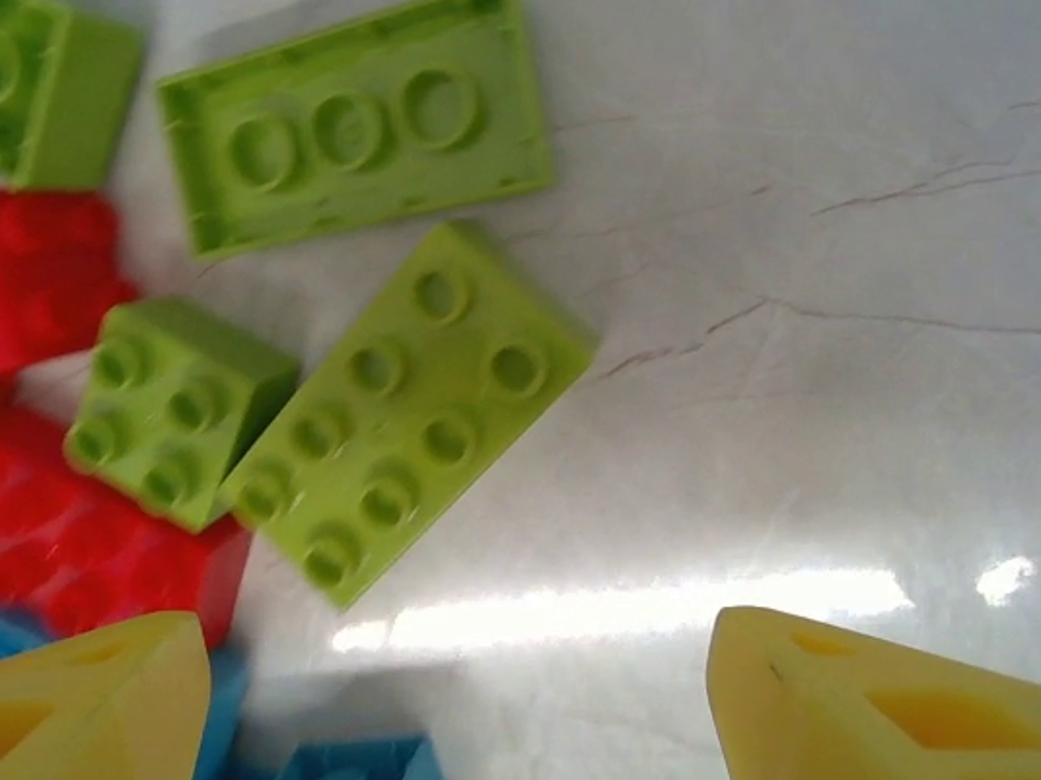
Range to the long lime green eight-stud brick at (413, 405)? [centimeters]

Around 12.3 centimeters.

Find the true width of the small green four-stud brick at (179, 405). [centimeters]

Around 3.2 centimeters.

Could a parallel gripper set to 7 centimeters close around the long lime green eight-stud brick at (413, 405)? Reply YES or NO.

YES.

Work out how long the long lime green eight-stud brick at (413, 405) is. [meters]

Around 0.065 meters.

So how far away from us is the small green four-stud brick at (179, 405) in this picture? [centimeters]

Around 13.2 centimeters.

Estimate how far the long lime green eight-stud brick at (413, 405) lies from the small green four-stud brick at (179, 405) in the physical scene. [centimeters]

Around 4.2 centimeters.

